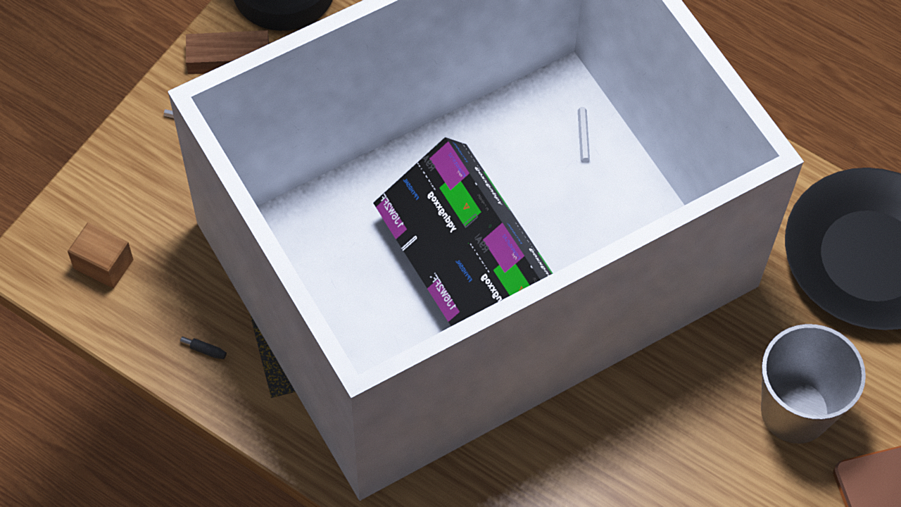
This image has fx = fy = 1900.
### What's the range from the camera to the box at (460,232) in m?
1.6m

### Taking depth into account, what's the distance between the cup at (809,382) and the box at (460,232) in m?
0.3m

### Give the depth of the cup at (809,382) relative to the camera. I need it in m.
1.6m

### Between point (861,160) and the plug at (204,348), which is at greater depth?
Point (861,160)

